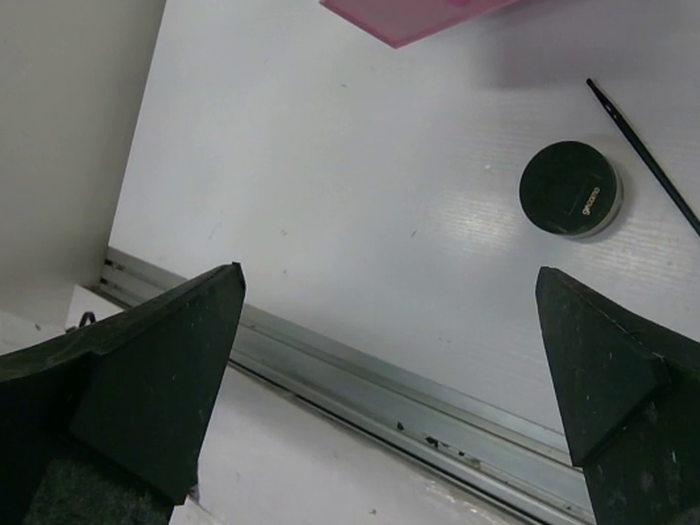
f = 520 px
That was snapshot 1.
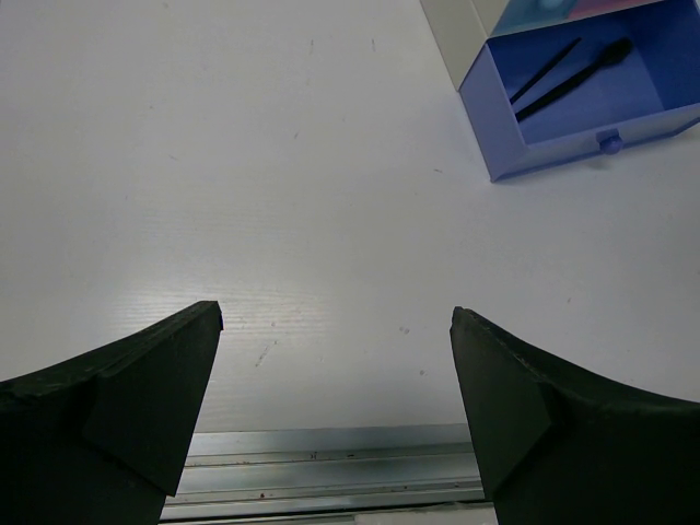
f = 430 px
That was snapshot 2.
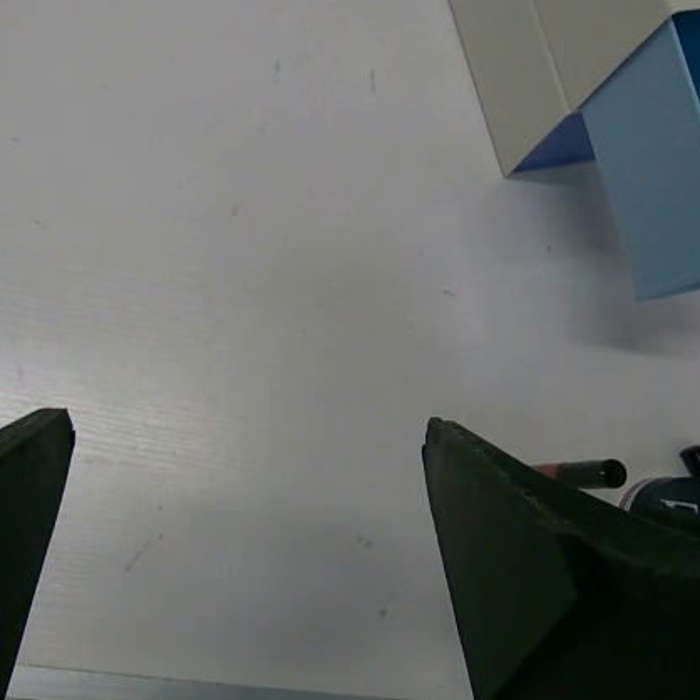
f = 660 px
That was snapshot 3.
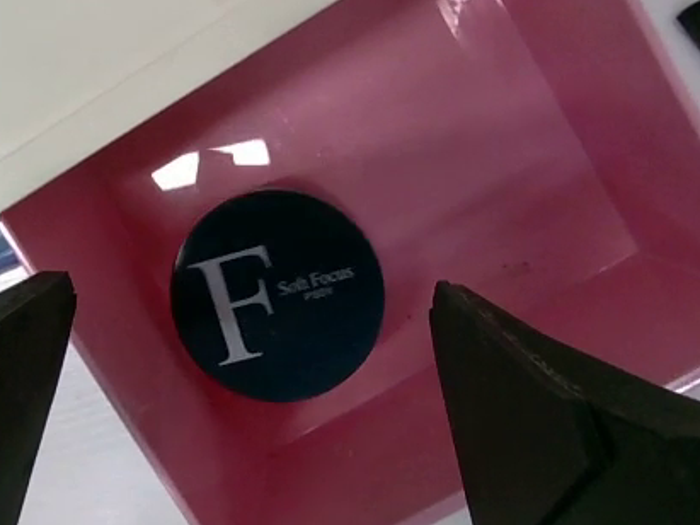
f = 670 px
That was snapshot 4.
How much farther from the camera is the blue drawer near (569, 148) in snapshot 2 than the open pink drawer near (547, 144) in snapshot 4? 16.8 cm
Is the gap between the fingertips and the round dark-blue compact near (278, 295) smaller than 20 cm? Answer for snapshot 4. yes
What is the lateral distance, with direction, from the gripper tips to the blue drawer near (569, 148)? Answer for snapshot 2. right 20.3 cm
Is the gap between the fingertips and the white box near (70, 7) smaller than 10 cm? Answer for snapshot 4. yes
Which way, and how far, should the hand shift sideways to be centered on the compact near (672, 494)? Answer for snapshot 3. right 23.6 cm
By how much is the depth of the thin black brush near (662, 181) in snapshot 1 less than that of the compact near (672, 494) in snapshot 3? 5.1 cm
